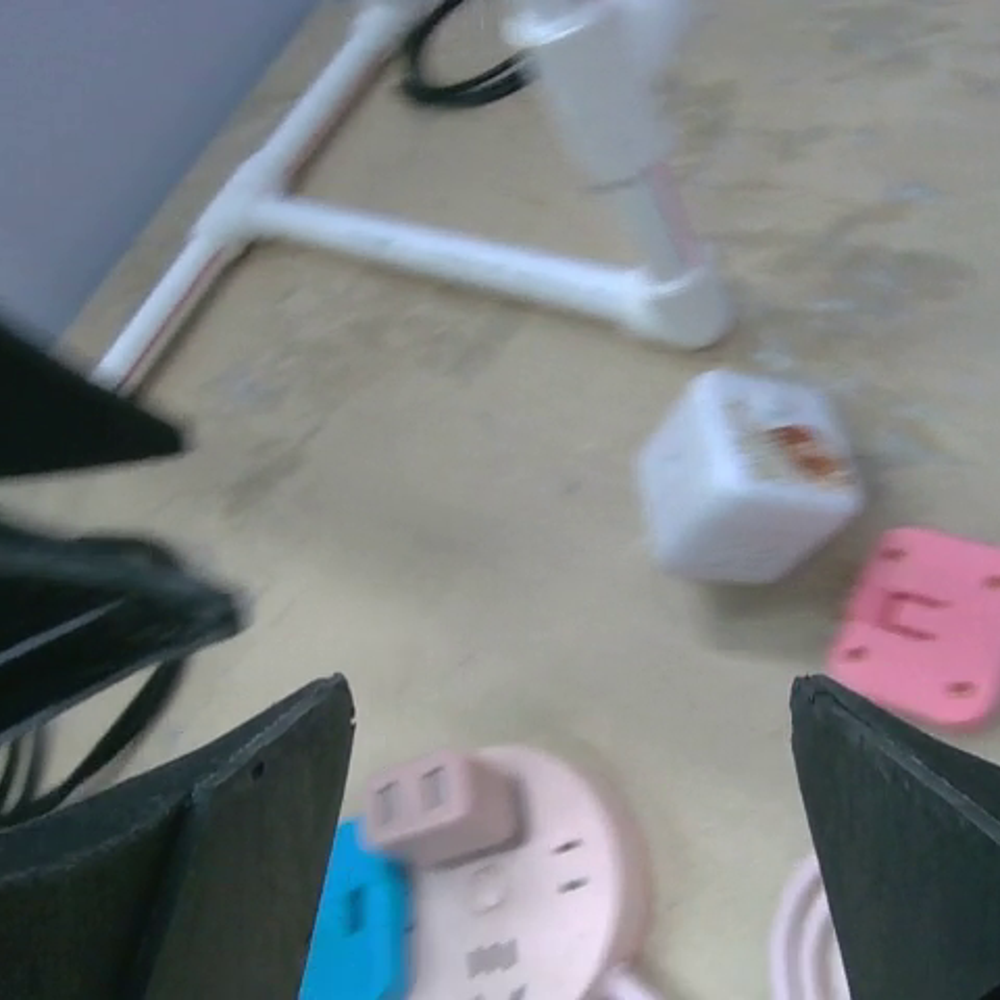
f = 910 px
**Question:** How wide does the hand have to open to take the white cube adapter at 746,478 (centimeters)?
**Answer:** 7.8 cm

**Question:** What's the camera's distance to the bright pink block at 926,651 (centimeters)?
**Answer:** 30.7 cm

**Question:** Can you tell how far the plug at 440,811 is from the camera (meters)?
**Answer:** 0.287 m

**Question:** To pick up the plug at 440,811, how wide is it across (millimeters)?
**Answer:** 52 mm

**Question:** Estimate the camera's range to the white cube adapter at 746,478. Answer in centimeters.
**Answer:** 29.8 cm

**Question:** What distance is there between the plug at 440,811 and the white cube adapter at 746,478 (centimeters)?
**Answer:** 14.6 cm

